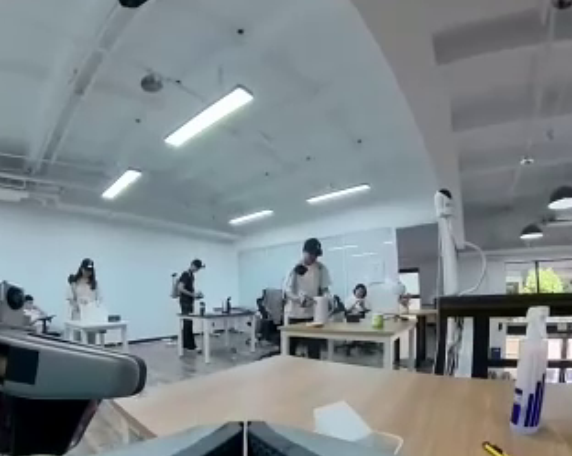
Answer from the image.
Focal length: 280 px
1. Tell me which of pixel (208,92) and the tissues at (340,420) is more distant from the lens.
pixel (208,92)
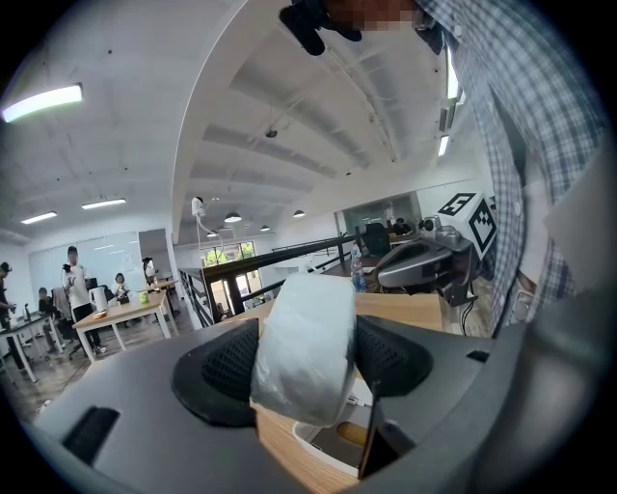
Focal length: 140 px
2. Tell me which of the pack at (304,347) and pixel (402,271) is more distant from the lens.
pixel (402,271)
